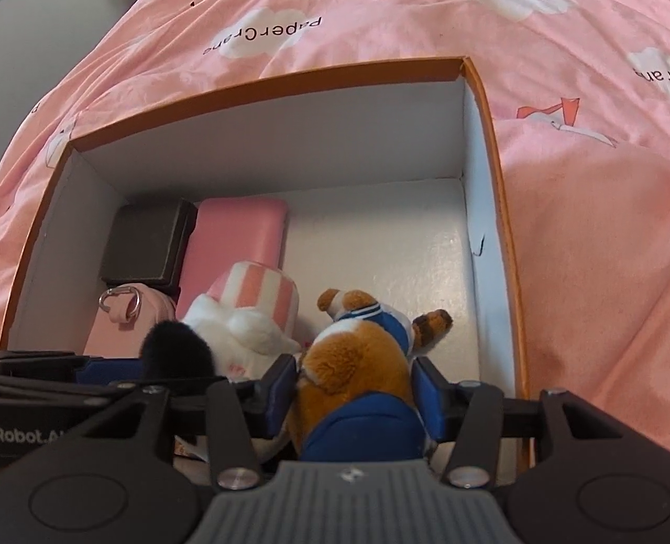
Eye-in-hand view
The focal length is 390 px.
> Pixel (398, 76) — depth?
20cm.
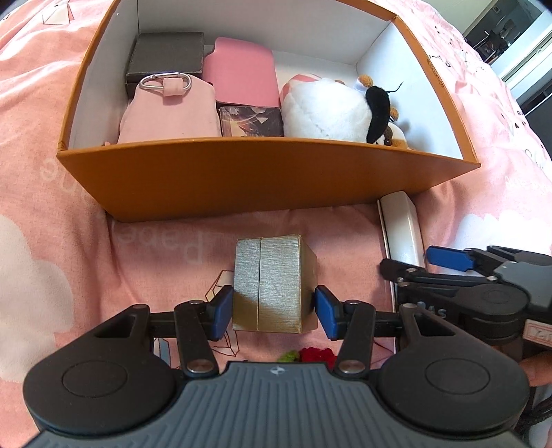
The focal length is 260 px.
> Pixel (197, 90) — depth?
18cm.
